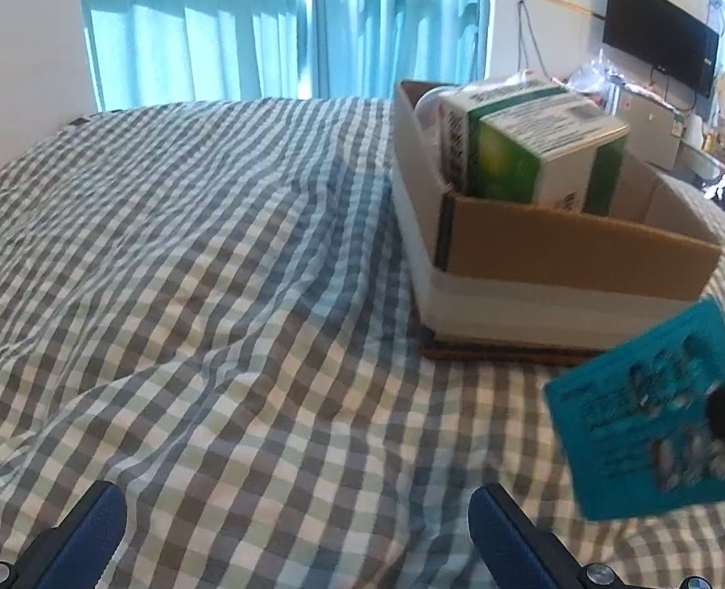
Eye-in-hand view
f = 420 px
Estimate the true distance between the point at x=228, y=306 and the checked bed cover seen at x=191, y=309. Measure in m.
0.022
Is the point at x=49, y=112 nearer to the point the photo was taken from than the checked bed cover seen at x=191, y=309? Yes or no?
No.
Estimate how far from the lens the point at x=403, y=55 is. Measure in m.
2.010
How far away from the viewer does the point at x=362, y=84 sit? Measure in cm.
209.7
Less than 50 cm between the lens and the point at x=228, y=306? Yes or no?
Yes.
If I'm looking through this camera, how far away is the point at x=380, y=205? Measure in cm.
34.8
